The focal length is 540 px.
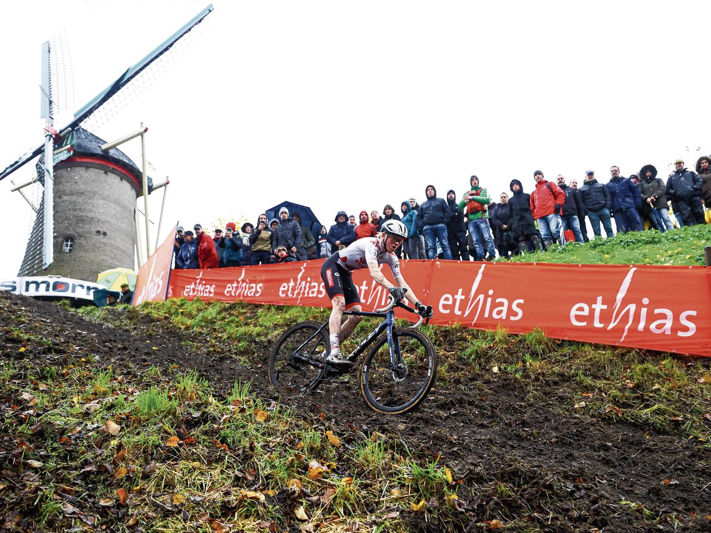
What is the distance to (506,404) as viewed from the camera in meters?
7.25

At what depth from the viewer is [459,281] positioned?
420 inches

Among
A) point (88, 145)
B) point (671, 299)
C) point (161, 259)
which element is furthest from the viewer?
point (88, 145)

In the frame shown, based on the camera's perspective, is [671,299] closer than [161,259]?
Yes

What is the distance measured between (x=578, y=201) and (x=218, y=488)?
1347 centimetres

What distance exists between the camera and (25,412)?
542 centimetres

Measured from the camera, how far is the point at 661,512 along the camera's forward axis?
453 cm

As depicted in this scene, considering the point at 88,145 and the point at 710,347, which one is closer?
the point at 710,347

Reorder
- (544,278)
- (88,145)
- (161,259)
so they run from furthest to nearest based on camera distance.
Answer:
(88,145) → (161,259) → (544,278)

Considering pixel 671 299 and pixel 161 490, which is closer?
pixel 161 490

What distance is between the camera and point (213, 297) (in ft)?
53.9

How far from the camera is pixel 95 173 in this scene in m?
38.2

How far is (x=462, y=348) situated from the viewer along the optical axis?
9.44 m

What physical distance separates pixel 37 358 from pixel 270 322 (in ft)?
20.0

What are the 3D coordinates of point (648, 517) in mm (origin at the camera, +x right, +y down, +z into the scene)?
(2468, 2114, 4452)

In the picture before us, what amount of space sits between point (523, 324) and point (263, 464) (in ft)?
19.4

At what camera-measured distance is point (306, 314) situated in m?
13.5

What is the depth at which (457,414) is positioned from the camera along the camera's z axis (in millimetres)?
6839

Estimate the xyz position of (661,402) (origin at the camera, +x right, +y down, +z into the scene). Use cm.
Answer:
(396, 175, 683)

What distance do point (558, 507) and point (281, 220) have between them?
42.7ft

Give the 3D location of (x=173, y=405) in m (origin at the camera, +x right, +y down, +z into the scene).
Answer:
(-1.90, 1.46, 5.67)

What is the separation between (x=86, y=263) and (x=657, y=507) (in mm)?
37389

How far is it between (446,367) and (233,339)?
5570mm
